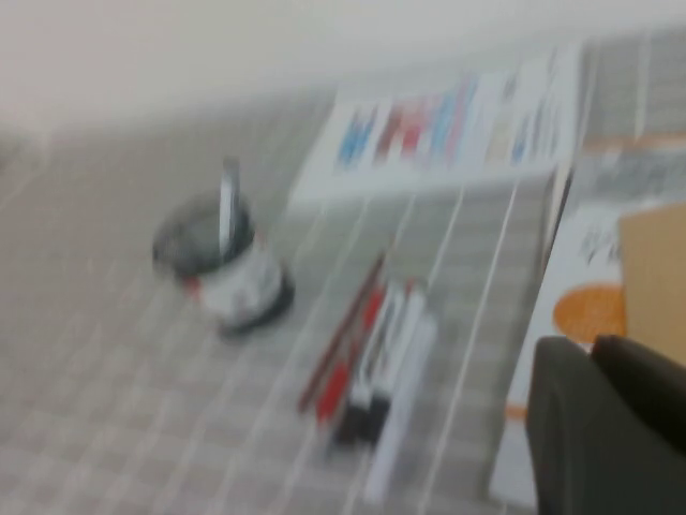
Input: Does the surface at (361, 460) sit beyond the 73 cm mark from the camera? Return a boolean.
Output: false
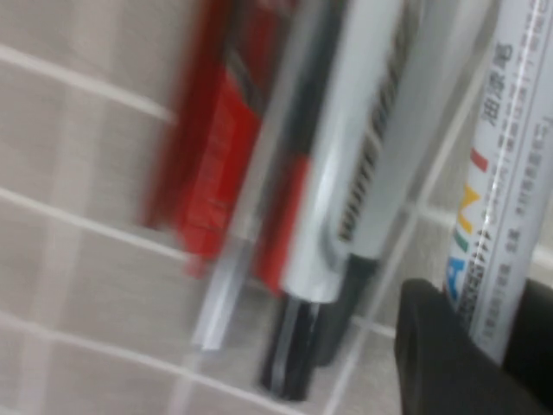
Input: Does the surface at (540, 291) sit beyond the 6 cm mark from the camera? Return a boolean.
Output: true
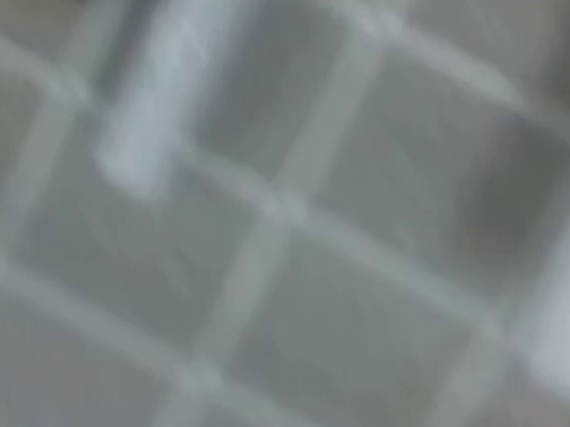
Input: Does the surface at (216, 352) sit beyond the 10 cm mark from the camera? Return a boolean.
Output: true
